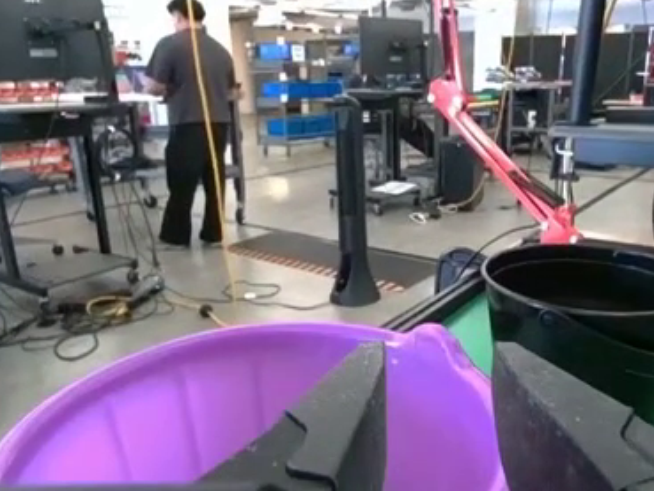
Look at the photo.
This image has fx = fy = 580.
checking depth order, the spot at pixel 110,155 or the spot at pixel 452,110 nearer the camera?
A: the spot at pixel 110,155
B: the spot at pixel 452,110

B

checking depth order, the spot at pixel 247,16 or the spot at pixel 415,367 nearer the camera?
A: the spot at pixel 247,16
B: the spot at pixel 415,367

B

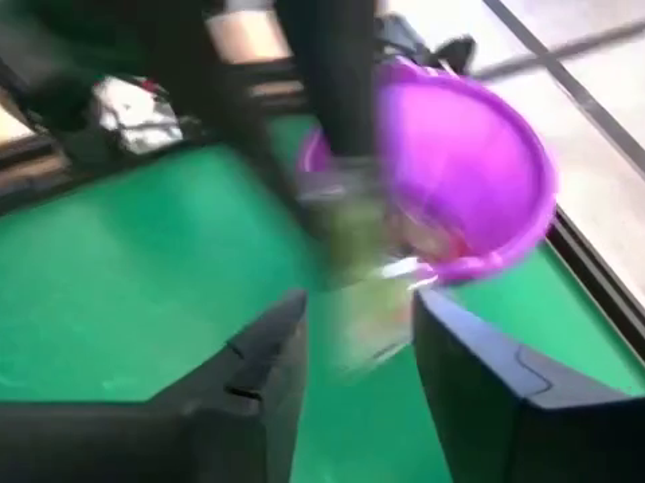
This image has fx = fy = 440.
checking depth order, the spot at pixel 262,138 or the spot at pixel 461,95 nearer the camera?
A: the spot at pixel 461,95
B: the spot at pixel 262,138

B

checking depth order, the spot at pixel 331,85 or the spot at pixel 34,230 nearer the camera?
A: the spot at pixel 331,85
B: the spot at pixel 34,230

A

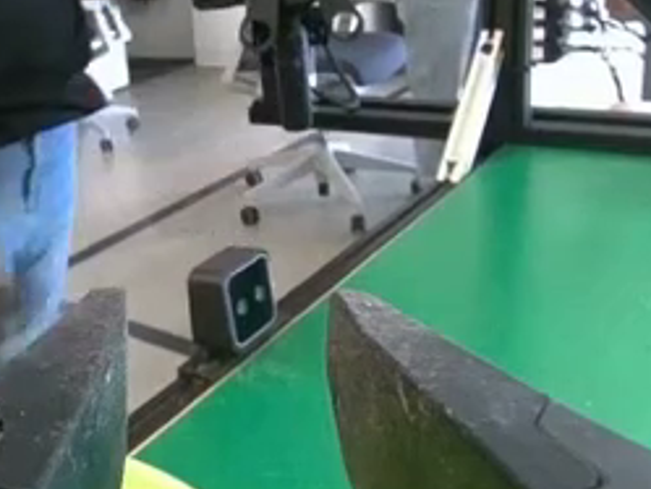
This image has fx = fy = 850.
checking depth order, the spot at pixel 359,432 or the spot at pixel 594,43 nearer the camera?
A: the spot at pixel 359,432
B: the spot at pixel 594,43

A

checking depth order, the spot at pixel 116,163 or the spot at pixel 390,270 nearer the camera?
A: the spot at pixel 116,163
B: the spot at pixel 390,270

B

